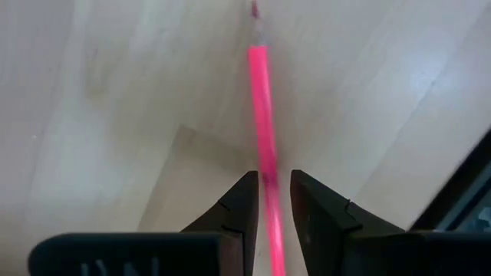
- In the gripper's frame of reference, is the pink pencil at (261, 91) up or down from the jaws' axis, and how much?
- 1.5 inches up
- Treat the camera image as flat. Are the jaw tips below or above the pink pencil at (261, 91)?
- below
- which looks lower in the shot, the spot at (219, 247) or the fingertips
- the spot at (219, 247)
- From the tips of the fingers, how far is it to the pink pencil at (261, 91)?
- 1.6 inches
